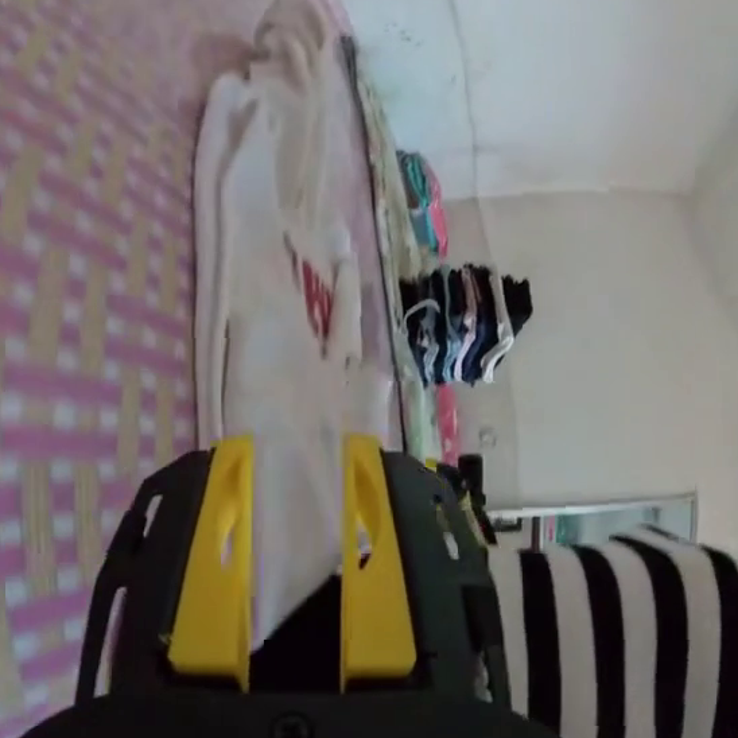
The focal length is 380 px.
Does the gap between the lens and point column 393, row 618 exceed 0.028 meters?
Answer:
Yes.
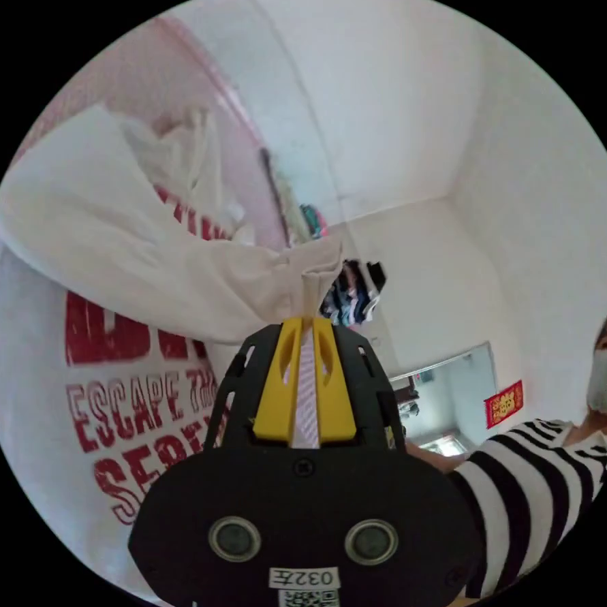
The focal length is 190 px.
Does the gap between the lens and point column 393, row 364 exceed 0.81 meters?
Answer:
Yes.
